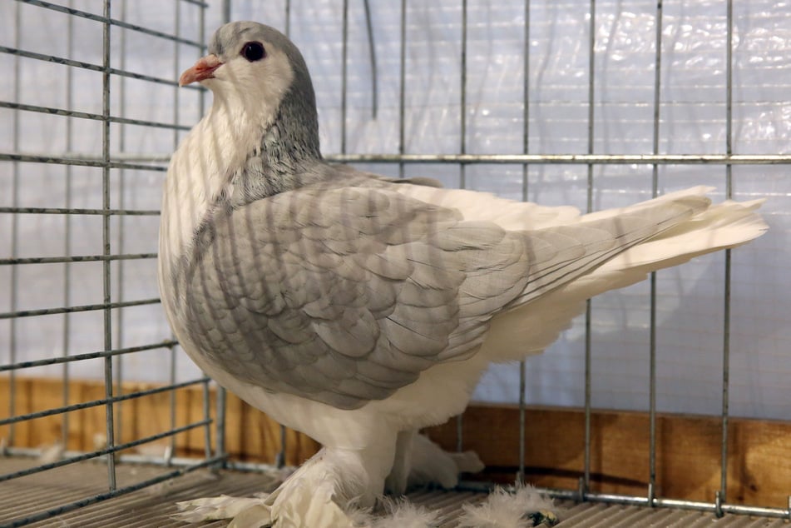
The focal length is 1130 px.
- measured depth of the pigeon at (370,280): 551 millimetres
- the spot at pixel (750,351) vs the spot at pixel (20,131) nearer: the spot at pixel (750,351)
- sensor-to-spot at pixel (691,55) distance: 669 millimetres
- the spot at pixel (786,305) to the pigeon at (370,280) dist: 255 millimetres
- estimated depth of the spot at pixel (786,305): 646 millimetres
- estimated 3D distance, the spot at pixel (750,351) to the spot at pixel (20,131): 517 millimetres
